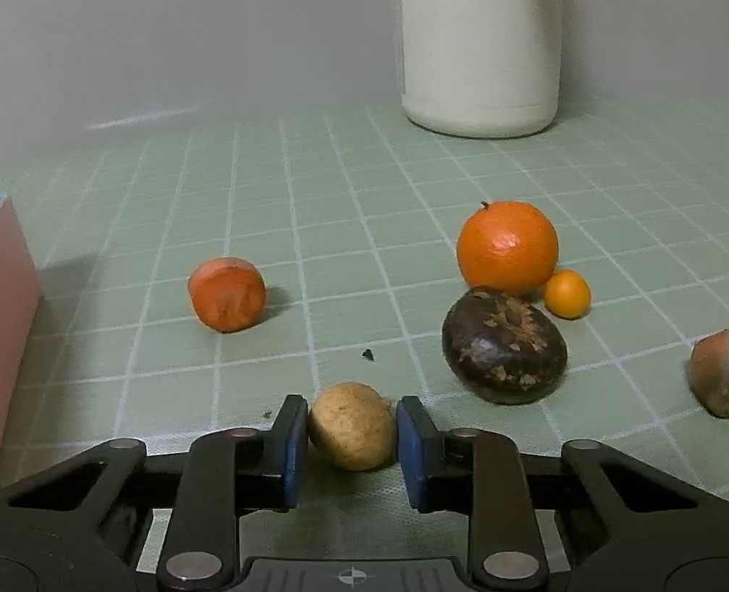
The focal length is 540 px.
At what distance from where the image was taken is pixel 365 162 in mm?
362

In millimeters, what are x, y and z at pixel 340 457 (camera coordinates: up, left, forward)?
(-44, 6, 143)

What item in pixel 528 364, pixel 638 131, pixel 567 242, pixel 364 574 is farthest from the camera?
pixel 638 131

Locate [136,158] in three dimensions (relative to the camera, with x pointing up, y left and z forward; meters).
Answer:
(0.113, 0.188, 0.407)

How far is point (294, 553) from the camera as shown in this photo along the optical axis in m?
0.14

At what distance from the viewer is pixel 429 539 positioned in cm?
13.9

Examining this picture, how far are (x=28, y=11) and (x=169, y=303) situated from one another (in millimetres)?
380

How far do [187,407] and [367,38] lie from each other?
1.279 feet

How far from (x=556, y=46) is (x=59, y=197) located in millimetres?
398

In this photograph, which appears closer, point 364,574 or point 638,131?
point 364,574

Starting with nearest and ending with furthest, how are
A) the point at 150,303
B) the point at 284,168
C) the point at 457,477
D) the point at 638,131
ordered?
the point at 457,477 → the point at 150,303 → the point at 284,168 → the point at 638,131

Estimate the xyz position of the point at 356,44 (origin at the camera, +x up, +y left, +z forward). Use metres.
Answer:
(0.229, 0.006, 0.456)

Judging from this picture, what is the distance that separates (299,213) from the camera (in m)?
0.30

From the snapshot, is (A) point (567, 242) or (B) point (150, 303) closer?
(B) point (150, 303)

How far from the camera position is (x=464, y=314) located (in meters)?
0.18

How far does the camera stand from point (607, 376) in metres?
0.18

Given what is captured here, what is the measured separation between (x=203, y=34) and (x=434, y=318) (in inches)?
14.40

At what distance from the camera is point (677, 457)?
0.495 feet

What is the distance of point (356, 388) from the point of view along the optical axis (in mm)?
150

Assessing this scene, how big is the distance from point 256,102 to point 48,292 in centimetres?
29.4

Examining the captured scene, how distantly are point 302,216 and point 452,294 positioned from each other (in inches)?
4.30

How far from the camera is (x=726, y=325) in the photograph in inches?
7.87

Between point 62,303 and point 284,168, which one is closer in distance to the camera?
point 62,303
